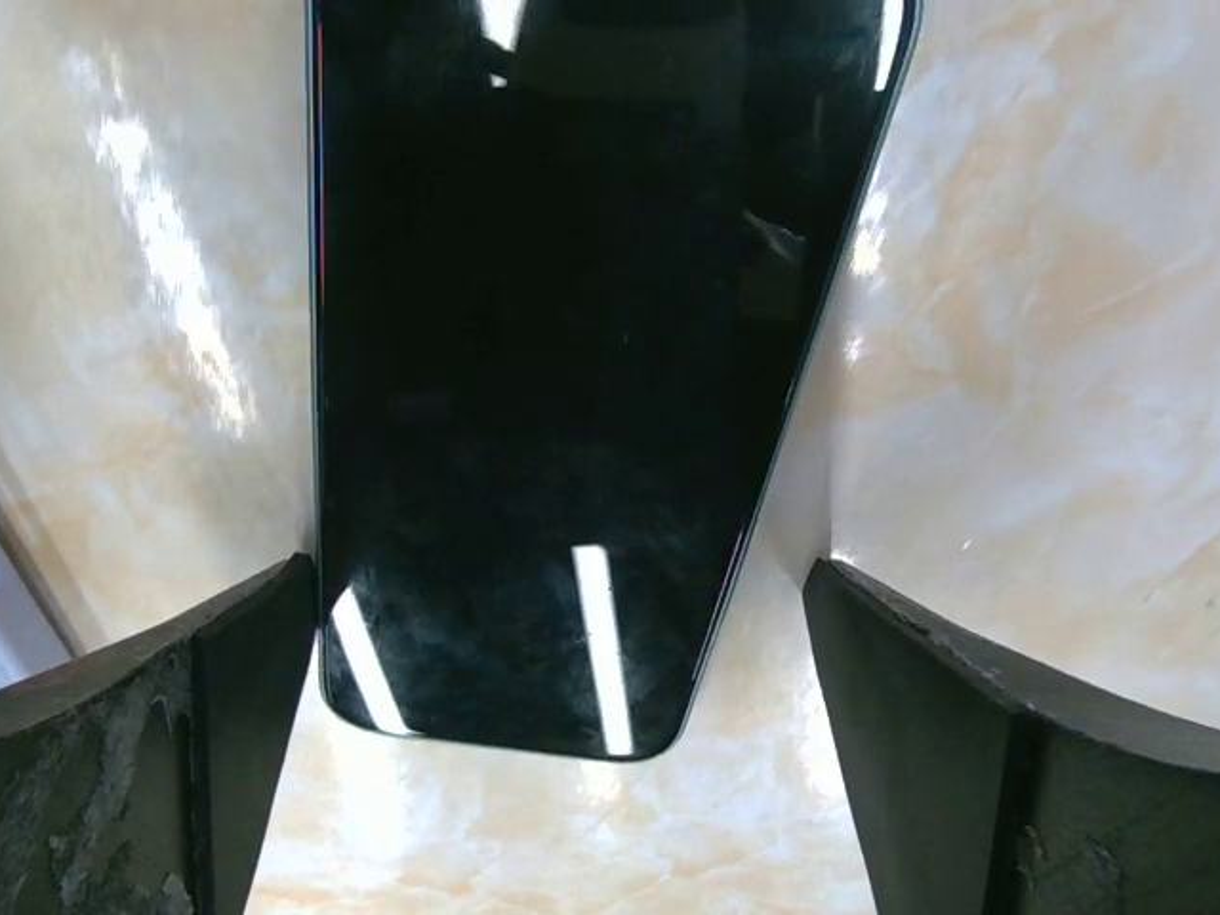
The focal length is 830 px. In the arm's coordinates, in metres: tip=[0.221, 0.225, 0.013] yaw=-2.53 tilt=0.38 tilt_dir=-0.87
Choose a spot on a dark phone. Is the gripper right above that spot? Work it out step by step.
Dark phone: at (576, 344)
Going straight down, the gripper lands at: (561, 576)
Gap right in the image ≈ 0.003 m
Gap up in the image ≈ 0.046 m
Image right, in the arm's axes = (cos(yaw), sin(yaw)) = (cos(-2.53), sin(-2.53)) = (-0.819, -0.574)
Image up, in the arm's axes = (-sin(yaw), cos(yaw)) = (0.574, -0.819)
Move = gap right × image right + gap up × image up = 0.003 × (-0.819, -0.574) + 0.046 × (0.574, -0.819) = (0.024, -0.039) m
New position = tip + move = (0.221, 0.225) + (0.024, -0.039) = (0.245, 0.186) m
Distance to move = √(0.024² + (-0.039)²) = 0.046 m
Lined up (within 0.02 m)? 0.046 ≥ 0.02, so no
